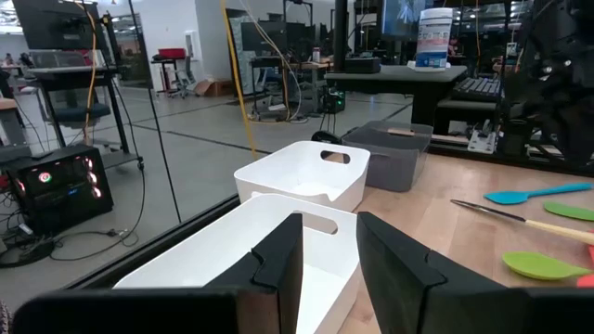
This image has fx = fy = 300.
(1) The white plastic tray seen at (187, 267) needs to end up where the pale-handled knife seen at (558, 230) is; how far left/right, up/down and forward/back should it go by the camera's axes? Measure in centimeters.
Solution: 43.9 centimetres to the right / 0.8 centimetres up / 12.1 centimetres forward
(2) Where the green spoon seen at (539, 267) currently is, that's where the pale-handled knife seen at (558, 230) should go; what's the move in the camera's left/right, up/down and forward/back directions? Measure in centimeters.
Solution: 7.6 centimetres to the left / 2.8 centimetres down / 6.4 centimetres back
